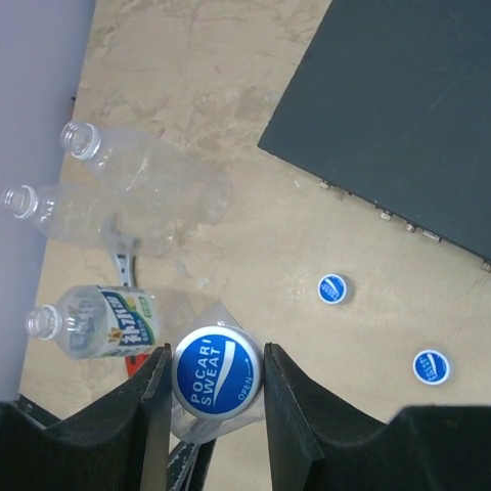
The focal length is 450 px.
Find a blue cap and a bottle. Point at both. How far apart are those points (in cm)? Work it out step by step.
Blue cap: pixel (430, 360), depth ~ 37.3 cm
Bottle: pixel (137, 164), depth ~ 40.5 cm
Offset in the image plane ~ 30.6 cm
Depth offset = 40.5 - 37.3 = 3.2 cm
Distance = sqrt(offset in the image plane**2 + depth offset**2) = sqrt(30.6**2 + 3.2**2) = 30.8 cm
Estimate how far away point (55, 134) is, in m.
0.729
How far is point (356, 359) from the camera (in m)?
0.423
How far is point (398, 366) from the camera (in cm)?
40.1
